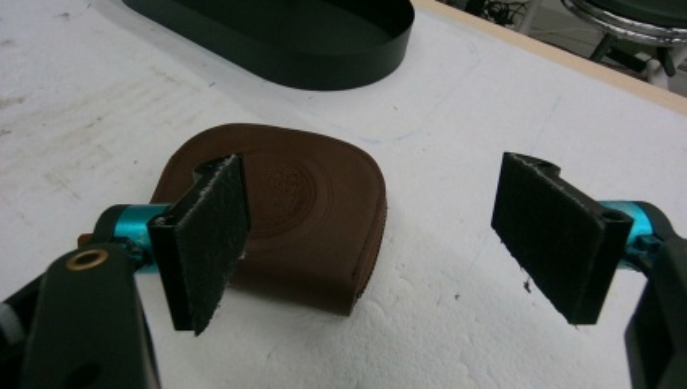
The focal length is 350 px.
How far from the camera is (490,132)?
24.5 centimetres

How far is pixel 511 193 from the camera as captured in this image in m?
0.100

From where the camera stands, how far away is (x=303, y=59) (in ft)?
0.779

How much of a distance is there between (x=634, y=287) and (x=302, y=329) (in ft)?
0.555

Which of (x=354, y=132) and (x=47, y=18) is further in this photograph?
(x=47, y=18)

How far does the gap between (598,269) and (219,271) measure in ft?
0.277

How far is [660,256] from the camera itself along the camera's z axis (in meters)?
0.068

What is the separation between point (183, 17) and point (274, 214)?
0.671 ft

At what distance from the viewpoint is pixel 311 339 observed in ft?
0.490

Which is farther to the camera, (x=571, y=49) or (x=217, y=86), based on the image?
(x=571, y=49)

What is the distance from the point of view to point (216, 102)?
239 mm

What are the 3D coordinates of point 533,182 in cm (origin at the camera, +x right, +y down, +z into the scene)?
(4.9, -0.3, 9.0)

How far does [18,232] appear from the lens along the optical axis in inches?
6.61

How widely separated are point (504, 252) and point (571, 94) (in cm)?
17.8

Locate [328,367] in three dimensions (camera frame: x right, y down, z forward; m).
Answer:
(-0.006, 0.071, 0.143)

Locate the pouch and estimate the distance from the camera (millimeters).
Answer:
[308, 219], 155 millimeters

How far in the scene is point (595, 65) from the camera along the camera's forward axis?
12.82 inches

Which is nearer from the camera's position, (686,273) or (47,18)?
(686,273)
